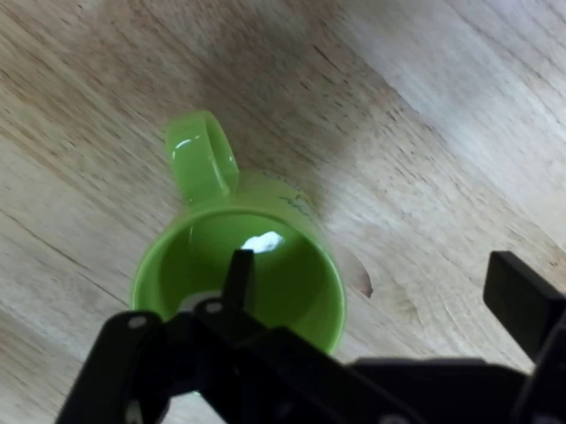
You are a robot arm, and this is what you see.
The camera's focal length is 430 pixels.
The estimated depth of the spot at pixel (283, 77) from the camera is 239 mm.
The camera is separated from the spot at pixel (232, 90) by 240 mm.
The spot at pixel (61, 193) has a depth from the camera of 254 mm.
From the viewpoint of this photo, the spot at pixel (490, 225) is 263 mm away.
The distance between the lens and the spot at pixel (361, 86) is 241 mm.
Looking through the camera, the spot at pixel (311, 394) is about 78 mm away.
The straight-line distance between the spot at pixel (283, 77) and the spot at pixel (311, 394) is 193 mm.
